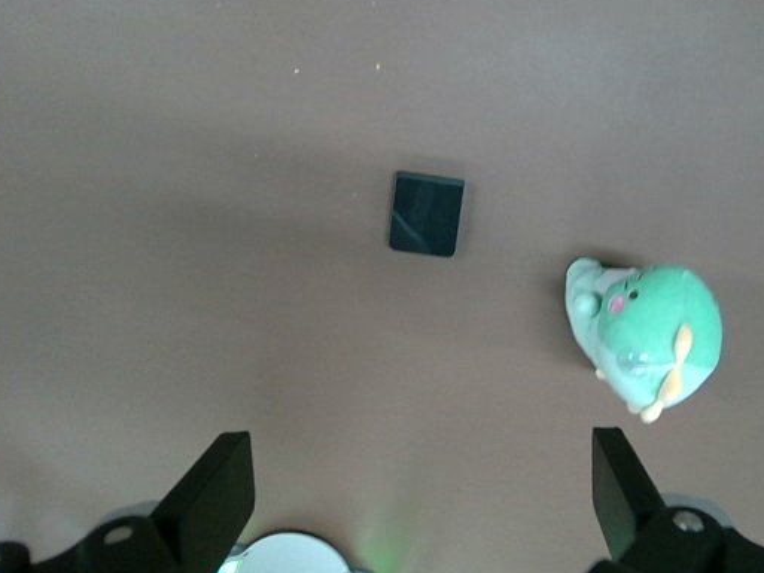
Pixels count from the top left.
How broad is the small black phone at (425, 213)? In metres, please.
Probably around 0.075 metres.
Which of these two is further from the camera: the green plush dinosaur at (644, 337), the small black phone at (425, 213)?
The small black phone is the more distant one.
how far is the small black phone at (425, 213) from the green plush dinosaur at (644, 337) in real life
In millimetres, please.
Around 255 millimetres.
